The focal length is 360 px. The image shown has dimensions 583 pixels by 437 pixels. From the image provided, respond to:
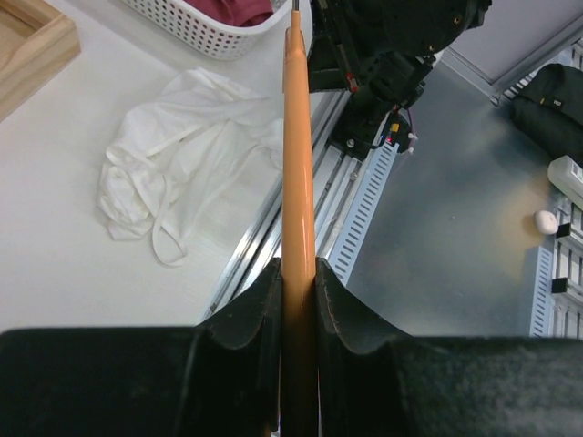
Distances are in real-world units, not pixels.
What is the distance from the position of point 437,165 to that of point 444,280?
0.697ft

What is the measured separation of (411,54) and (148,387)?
290mm

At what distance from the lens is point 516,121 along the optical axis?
2.468 ft

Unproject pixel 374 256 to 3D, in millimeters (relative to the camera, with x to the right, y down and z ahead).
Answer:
(118, 56, 532)

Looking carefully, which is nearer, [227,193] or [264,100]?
[227,193]

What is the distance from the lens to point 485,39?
0.724 meters

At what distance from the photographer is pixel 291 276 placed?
116 mm

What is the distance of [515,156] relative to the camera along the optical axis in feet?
2.428

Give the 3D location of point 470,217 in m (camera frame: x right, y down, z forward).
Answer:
(0.312, -0.004, 0.633)

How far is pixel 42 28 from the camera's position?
15.82 inches

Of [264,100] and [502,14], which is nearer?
[264,100]

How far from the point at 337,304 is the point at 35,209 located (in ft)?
1.371

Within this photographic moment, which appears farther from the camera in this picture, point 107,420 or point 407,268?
point 407,268

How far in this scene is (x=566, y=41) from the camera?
2.191 ft

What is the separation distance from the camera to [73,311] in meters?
0.370

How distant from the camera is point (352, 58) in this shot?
1.124ft

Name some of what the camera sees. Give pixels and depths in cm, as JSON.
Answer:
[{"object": "orange bar", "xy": [298, 164], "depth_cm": 13.5}]

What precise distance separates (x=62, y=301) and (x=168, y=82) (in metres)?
0.314
